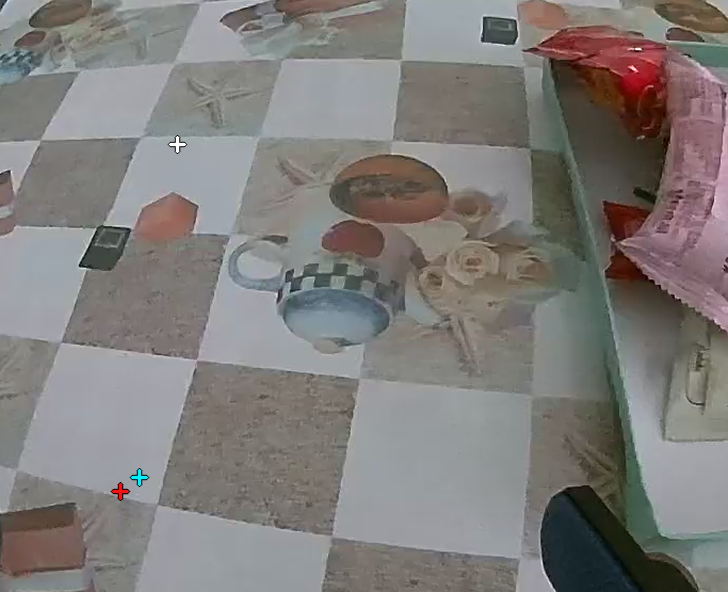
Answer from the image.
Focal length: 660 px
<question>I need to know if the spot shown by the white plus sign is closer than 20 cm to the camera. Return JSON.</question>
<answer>{"value": false}</answer>
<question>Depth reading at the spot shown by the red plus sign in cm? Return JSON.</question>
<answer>{"value_cm": 22.8}</answer>
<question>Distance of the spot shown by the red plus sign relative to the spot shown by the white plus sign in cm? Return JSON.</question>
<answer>{"value_cm": 17.7}</answer>
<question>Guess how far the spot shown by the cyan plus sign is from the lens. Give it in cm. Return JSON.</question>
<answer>{"value_cm": 23.1}</answer>
